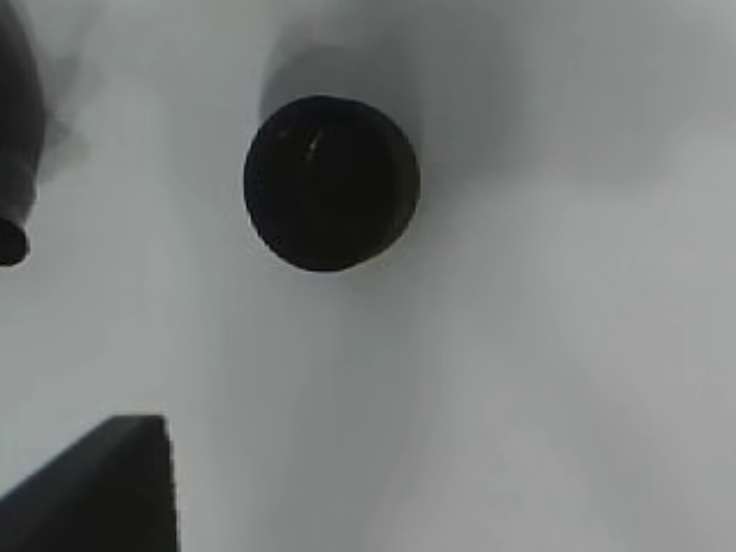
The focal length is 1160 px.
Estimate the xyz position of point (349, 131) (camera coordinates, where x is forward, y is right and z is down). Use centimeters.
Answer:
(31.0, -0.5, -3.9)

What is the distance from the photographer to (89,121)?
14.98 inches

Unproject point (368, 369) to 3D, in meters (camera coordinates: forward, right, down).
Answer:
(0.358, 0.000, 0.028)

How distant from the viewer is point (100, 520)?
0.11m

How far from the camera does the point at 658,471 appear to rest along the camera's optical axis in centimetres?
32.7

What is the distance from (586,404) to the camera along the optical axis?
1.092 ft

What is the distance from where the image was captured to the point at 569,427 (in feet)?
1.10

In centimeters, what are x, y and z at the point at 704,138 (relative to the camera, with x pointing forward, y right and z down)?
(31.0, 9.2, -3.8)

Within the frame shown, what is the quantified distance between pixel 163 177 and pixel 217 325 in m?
0.05

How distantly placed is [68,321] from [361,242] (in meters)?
0.13

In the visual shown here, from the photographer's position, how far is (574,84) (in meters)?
0.32

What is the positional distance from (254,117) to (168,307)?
0.07 meters

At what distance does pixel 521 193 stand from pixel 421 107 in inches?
1.55

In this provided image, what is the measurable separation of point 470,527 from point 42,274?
0.16 meters

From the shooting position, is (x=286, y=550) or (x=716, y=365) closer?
(x=716, y=365)

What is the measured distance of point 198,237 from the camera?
14.68 inches

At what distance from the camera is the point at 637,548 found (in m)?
0.33

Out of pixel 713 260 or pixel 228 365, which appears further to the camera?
pixel 228 365

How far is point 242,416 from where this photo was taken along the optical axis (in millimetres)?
375
